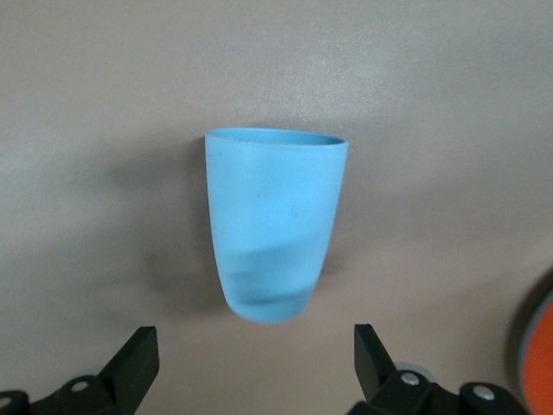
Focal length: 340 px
Needed: the hand-frame displacement taking the fingertips to the cup at pixel [275, 179]. Answer in a sentence. Answer: The fingertips will meet the cup at pixel [275, 179] after a gripper-frame move of 9 millimeters to the right, 74 millimeters up and 5 millimeters forward.
